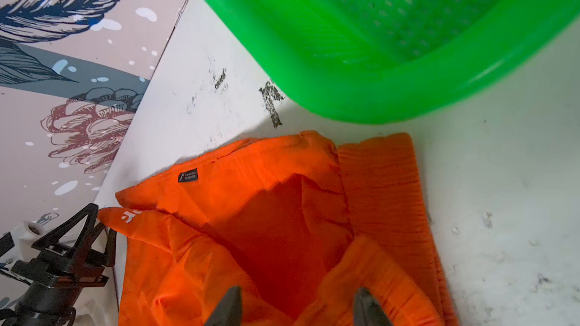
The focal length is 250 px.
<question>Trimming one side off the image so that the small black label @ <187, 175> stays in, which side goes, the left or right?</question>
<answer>right</answer>
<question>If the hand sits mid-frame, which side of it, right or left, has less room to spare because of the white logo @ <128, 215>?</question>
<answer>left</answer>
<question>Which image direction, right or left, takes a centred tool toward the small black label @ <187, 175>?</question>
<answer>left</answer>
